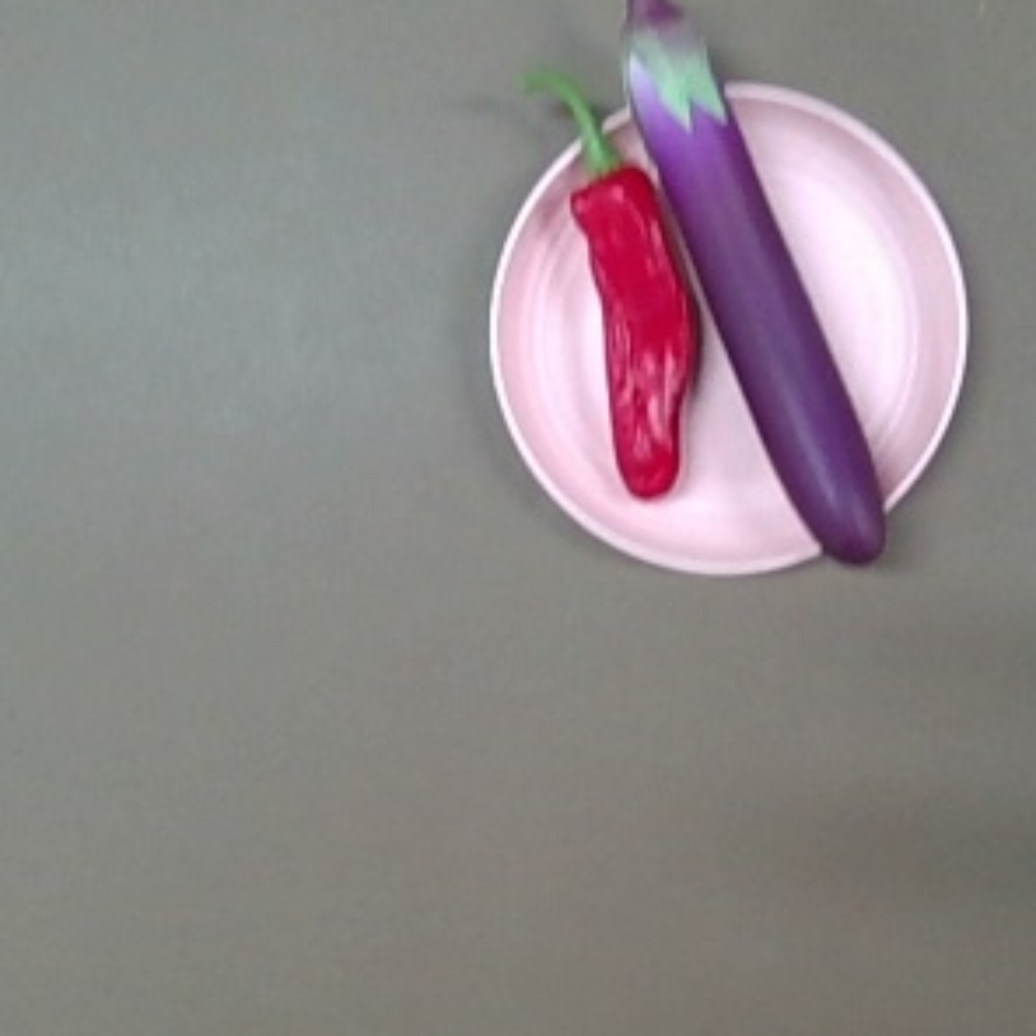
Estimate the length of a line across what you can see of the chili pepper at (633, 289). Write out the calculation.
Actual size ≈ 15.4 cm
Edge pixels: (591, 106), (676, 475)
Size in the image = √((676 - 591)² + (475 - 106)²) = 379 px
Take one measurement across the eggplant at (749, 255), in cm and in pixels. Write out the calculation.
Actual size ≈ 3.6 cm
Edge pixels: (697, 276), (782, 242)
Size in the image = √((782 - 697)² + (276 - 242)²) = 92 px
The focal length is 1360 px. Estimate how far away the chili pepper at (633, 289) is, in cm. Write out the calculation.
Distance = focal length × actual size / size in the image = 1360 × 15.4 / 379 = 55.3 cm
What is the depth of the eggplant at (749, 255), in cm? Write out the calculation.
Distance = focal length × actual size / size in the image = 1360 × 3.6 / 92 = 53.2 cm
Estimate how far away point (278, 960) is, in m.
0.637
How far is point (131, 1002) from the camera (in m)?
0.643
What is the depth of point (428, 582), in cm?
61.0
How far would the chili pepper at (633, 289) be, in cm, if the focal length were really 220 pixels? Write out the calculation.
Distance = focal length × actual size / size in the image = 220 × 15.4 / 379 = 8.9 cm
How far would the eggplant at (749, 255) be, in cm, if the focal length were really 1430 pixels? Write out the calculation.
Distance = focal length × actual size / size in the image = 1430 × 3.6 / 92 = 56.0 cm
